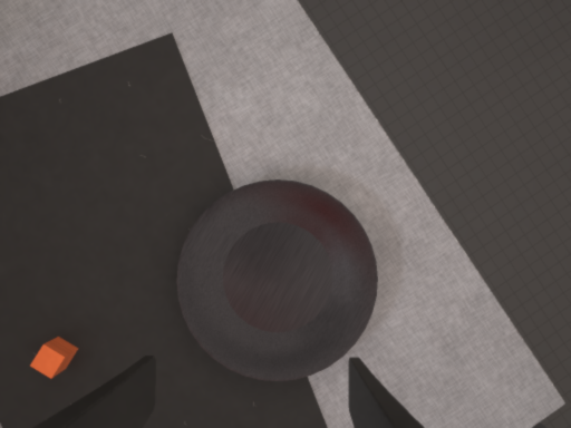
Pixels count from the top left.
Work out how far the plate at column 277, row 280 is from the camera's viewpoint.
About 40.9 cm.

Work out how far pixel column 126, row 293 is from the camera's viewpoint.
About 40.8 cm.

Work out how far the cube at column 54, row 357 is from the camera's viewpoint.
About 37.9 cm.

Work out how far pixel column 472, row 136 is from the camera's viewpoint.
About 120.4 cm.

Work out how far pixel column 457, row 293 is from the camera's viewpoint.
About 42.0 cm.

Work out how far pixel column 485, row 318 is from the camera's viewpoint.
About 42.0 cm.

